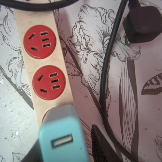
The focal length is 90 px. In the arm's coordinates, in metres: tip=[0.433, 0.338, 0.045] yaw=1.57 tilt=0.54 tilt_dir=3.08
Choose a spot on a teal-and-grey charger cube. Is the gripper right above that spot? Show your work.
Teal-and-grey charger cube: pixel (63, 126)
Going straight down, the gripper lands at: (71, 131)
Gap right in the image ≈ -0.007 m
Gap up in the image ≈ 0.020 m
Image right, in the arm's axes = (cos(yaw), sin(yaw)) = (cos(1.57), sin(1.57)) = (0.001, 1.000)
Image up, in the arm's axes = (-sin(yaw), cos(yaw)) = (-1.000, 0.001)
Move = gap right × image right + gap up × image up = -0.007 × (0.001, 1.000) + 0.020 × (-1.000, 0.001) = (-0.020, -0.007) m
Goal = tip + move = (0.433, 0.338) + (-0.020, -0.007) = (0.413, 0.331) m
Length of the move = √((-0.020)² + (-0.007)²) = 0.021 m
Lined up (within 0.02 m)? 0.021 ≥ 0.02, so no
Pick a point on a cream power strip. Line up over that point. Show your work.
Cream power strip: pixel (34, 17)
Going straight down, the gripper lands at: (71, 131)
Gap right in the image ≈ -0.044 m
Gap up in the image ≈ 0.118 m
Image right, in the arm's axes = (cos(yaw), sin(yaw)) = (cos(1.57), sin(1.57)) = (0.001, 1.000)
Image up, in the arm's axes = (-sin(yaw), cos(yaw)) = (-1.000, 0.001)
Move = gap right × image right + gap up × image up = -0.044 × (0.001, 1.000) + 0.118 × (-1.000, 0.001) = (-0.118, -0.044) m
Goal = tip + move = (0.433, 0.338) + (-0.118, -0.044) = (0.315, 0.294) m
Length of the move = √((-0.118)² + (-0.044)²) = 0.126 m
Lined up before the move (within 0.02 m)? 0.126 ≥ 0.02, so no
